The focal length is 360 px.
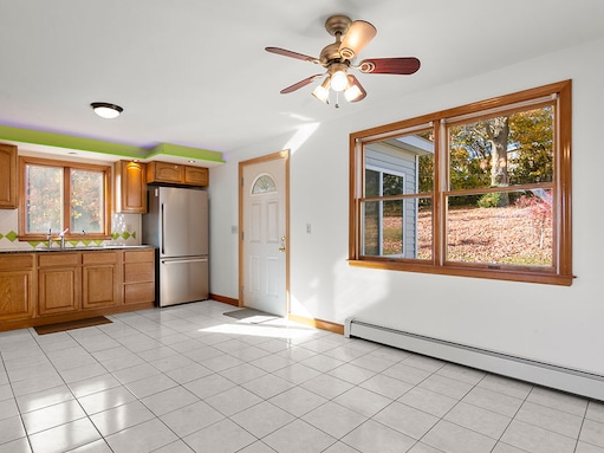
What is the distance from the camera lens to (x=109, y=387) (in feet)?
8.51

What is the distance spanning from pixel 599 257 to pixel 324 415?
6.98ft

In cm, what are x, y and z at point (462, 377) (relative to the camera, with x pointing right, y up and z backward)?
(126, -119, -286)

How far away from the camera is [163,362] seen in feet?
10.1

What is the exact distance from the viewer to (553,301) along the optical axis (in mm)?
2658

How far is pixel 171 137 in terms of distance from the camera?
4.74 metres

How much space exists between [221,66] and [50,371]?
112 inches

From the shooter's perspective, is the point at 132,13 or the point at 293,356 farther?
the point at 293,356

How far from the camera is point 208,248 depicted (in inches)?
232

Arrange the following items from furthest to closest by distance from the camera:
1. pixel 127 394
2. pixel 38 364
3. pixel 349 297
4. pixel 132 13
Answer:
1. pixel 349 297
2. pixel 38 364
3. pixel 127 394
4. pixel 132 13

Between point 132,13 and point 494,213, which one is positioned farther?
point 494,213

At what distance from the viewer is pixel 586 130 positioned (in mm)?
2555

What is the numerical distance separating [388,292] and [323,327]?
98 centimetres

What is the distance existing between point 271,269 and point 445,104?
9.44 ft

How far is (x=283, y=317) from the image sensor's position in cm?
470

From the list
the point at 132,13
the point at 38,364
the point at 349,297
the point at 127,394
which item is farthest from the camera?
the point at 349,297

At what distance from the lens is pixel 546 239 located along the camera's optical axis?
280 cm

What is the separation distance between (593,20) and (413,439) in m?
2.72

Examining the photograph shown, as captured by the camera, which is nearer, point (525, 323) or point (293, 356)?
point (525, 323)

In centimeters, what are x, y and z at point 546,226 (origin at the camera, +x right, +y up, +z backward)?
(185, 0, -280)

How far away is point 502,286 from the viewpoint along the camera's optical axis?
288 cm

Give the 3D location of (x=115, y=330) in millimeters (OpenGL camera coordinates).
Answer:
(-2176, -1211, -4065)

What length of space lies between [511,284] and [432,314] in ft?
2.33
